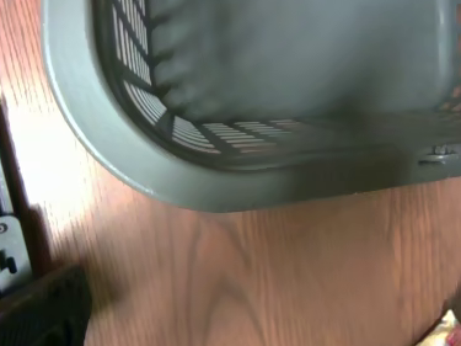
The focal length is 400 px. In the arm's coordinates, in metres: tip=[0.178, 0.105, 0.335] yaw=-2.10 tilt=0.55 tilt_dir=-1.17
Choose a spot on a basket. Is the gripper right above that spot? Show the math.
Basket: pixel (291, 62)
Where the gripper would land: (210, 219)
Offset right in the image ≈ 0.130 m
Offset up in the image ≈ 0.118 m
Image right, in the arm's axes = (cos(yaw), sin(yaw)) = (cos(-2.10), sin(-2.10)) = (-0.505, -0.863)
Image up, in the arm's axes = (-sin(yaw), cos(yaw)) = (0.863, -0.505)
Move = offset right · image right + offset up · image up = 0.130 · (-0.505, -0.863) + 0.118 · (0.863, -0.505) = (0.036, -0.172) m
New position = tip + move = (0.178, 0.105) + (0.036, -0.172) = (0.214, -0.067) m
Distance to move = √(0.036² + (-0.172)²) = 0.176 m
Lined up (within 0.02 m)? 0.176 ≥ 0.02, so no
